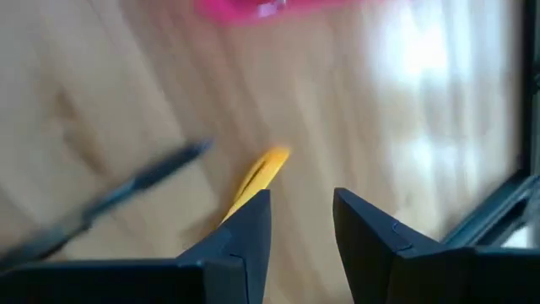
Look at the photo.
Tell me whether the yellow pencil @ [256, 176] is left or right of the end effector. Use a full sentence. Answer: Compared with the jaws, the yellow pencil @ [256, 176] is off to the left.
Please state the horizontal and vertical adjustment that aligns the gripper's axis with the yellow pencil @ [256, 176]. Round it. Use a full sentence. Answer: In the gripper's frame, pointing the fingers straight at the yellow pencil @ [256, 176] calls for a shift of 1 in to the left and 1 in down.
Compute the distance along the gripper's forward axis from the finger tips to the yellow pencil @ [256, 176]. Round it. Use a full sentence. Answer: For the fingertips to be even with the yellow pencil @ [256, 176], the arm must advance 3 in.
